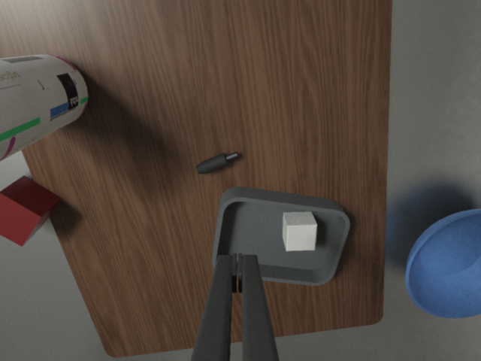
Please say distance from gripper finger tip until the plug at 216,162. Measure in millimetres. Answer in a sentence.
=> The distance separating the plug at 216,162 from the fingertips is 136 mm.
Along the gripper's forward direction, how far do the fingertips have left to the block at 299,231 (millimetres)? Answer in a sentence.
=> For the fingertips to be even with the block at 299,231, the arm must advance 120 mm.
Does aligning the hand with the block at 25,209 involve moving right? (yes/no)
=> no
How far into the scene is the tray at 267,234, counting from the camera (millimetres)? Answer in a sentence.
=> The tray at 267,234 sits 323 mm from the camera.
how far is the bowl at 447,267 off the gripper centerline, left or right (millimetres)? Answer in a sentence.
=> The lateral move that lines the hand up with the bowl at 447,267 is 211 mm to the right.
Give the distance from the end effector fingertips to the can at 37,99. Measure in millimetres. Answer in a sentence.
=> The gap between the jaw tips and the can at 37,99 is about 148 mm.
